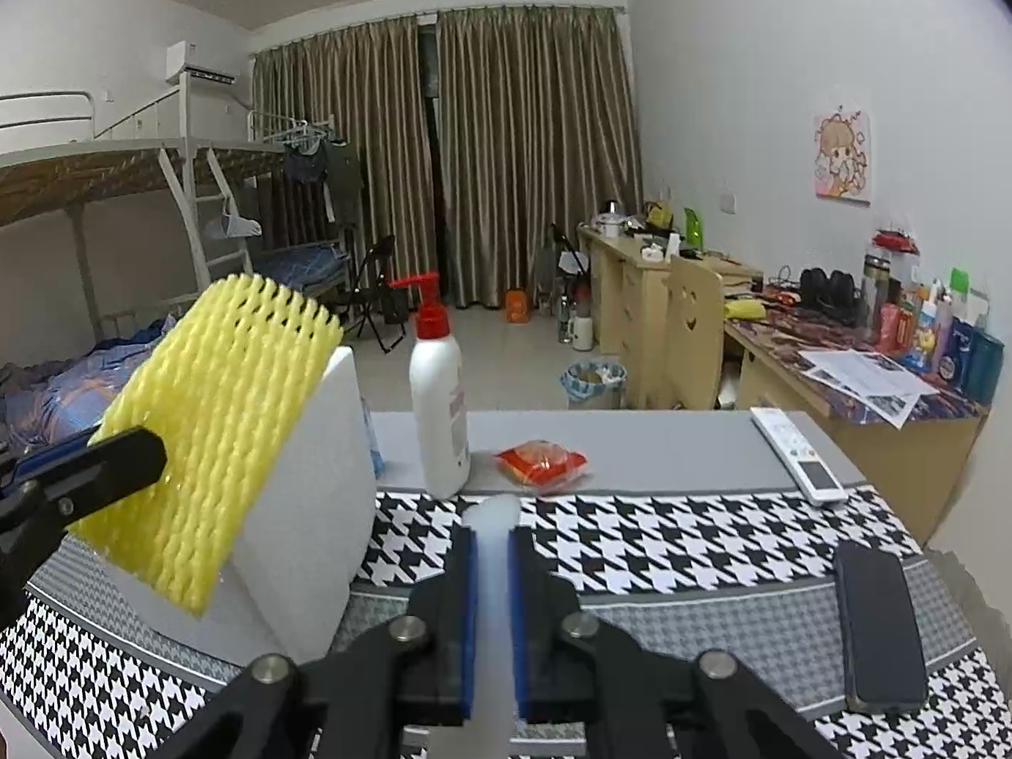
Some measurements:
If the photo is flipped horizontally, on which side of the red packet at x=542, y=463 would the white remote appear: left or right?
Left
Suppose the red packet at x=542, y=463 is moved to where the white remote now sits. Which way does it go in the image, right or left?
Right
